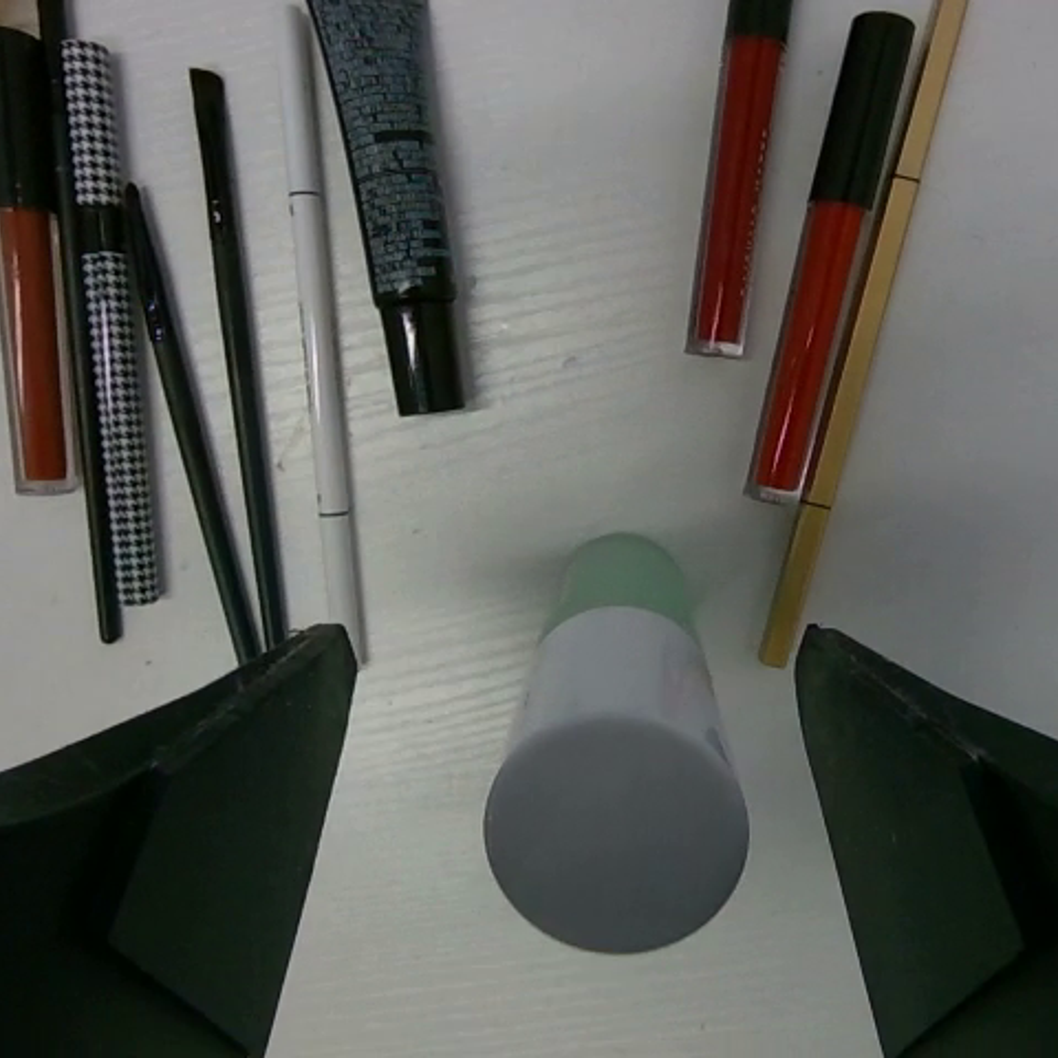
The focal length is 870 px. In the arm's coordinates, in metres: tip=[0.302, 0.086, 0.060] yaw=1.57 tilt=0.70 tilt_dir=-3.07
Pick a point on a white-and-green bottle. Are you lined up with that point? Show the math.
White-and-green bottle: pixel (618, 794)
Spot straight below the gripper: (570, 647)
Error right in the image ≈ 0.010 m
Error up in the image ≈ 0.001 m
Image right, in the arm's axes = (cos(yaw), sin(yaw)) = (cos(1.57), sin(1.57)) = (0.001, 1.000)
Image up, in the arm's axes = (-sin(yaw), cos(yaw)) = (-1.000, 0.001)
Move = error right * image right + error up * image up = 0.010 * (0.001, 1.000) + 0.001 * (-1.000, 0.001) = (-0.001, 0.010) m
Goal = tip + move = (0.302, 0.086) + (-0.001, 0.010) = (0.301, 0.096) m
Distance to move = sqrt((-0.001)^2 + 0.010^2) = 0.010 m
Lined up (within 0.02 m)? 0.010 < 0.02, so yes
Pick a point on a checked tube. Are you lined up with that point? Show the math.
Checked tube: pixel (104, 333)
Spot straight below the gripper: (570, 647)
Error right in the image ≈ -0.111 m
Error up in the image ≈ 0.058 m
Image right, in the arm's axes = (cos(yaw), sin(yaw)) = (cos(1.57), sin(1.57)) = (0.001, 1.000)
Image up, in the arm's axes = (-sin(yaw), cos(yaw)) = (-1.000, 0.001)
Move = error right * image right + error up * image up = -0.111 * (0.001, 1.000) + 0.058 * (-1.000, 0.001) = (-0.058, -0.111) m
Goal = tip + move = (0.302, 0.086) + (-0.058, -0.111) = (0.244, -0.025) m
Distance to move = sqrt((-0.058)^2 + (-0.111)^2) = 0.125 m
Lined up (within 0.02 m)? 0.125 >= 0.02, so no
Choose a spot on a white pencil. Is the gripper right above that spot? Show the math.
White pencil: pixel (320, 287)
Spot straight below the gripper: (570, 647)
Error right in the image ≈ -0.061 m
Error up in the image ≈ 0.067 m
Image right, in the arm's axes = (cos(yaw), sin(yaw)) = (cos(1.57), sin(1.57)) = (0.001, 1.000)
Image up, in the arm's axes = (-sin(yaw), cos(yaw)) = (-1.000, 0.001)
Move = error right * image right + error up * image up = -0.061 * (0.001, 1.000) + 0.067 * (-1.000, 0.001) = (-0.067, -0.061) m
Goal = tip + move = (0.302, 0.086) + (-0.067, -0.061) = (0.235, 0.025) m
Distance to move = sqrt((-0.067)^2 + (-0.061)^2) = 0.091 m
Lined up (within 0.02 m)? 0.091 >= 0.02, so no
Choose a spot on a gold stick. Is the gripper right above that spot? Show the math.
Gold stick: pixel (865, 355)
Spot straight below the gripper: (570, 647)
Error right in the image ≈ 0.062 m
Error up in the image ≈ 0.050 m
Image right, in the arm's axes = (cos(yaw), sin(yaw)) = (cos(1.57), sin(1.57)) = (0.001, 1.000)
Image up, in the arm's axes = (-sin(yaw), cos(yaw)) = (-1.000, 0.001)
Move = error right * image right + error up * image up = 0.062 * (0.001, 1.000) + 0.050 * (-1.000, 0.001) = (-0.050, 0.062) m
Goal = tip + move = (0.302, 0.086) + (-0.050, 0.062) = (0.252, 0.148) m
Distance to move = sqrt((-0.050)^2 + 0.062^2) = 0.080 m
Lined up (within 0.02 m)? 0.080 >= 0.02, so no
